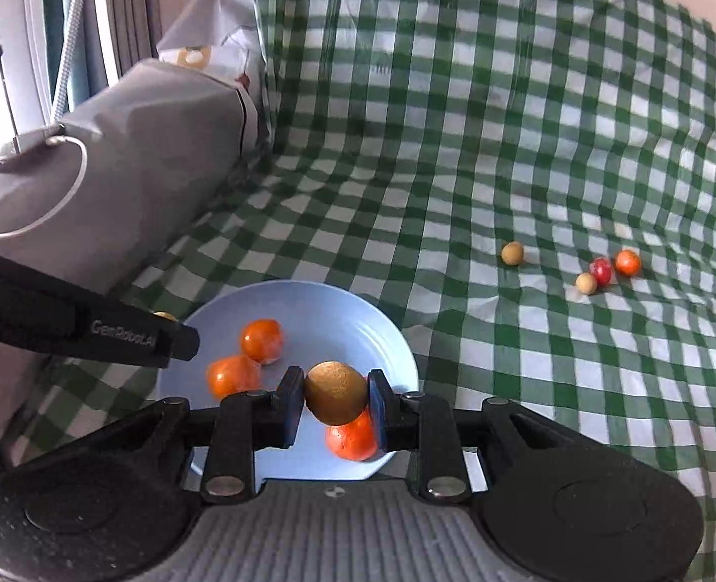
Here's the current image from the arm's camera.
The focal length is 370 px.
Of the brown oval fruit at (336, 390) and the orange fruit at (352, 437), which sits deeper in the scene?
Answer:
The orange fruit.
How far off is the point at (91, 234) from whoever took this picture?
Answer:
About 0.264 m.
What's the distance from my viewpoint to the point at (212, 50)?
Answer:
About 0.494 m.
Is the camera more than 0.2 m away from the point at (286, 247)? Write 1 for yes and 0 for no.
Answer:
1
